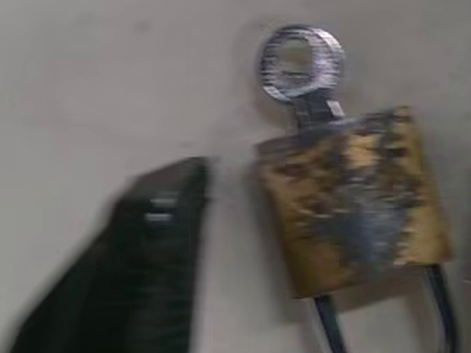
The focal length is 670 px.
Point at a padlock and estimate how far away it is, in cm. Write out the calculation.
Position in the image: (346, 184)
Opposite edges: (279, 239), (436, 192)
Apparent size = sqrt((436 - 279)^2 + (239 - 192)^2) = 164 px
True size: about 2.3 cm
Distance from the camera = focal length * true size / apparent size = 670 * 2.3 / 164 = 9.4 cm
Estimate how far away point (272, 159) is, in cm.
9.7
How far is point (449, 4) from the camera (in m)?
0.11
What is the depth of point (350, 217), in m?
0.09
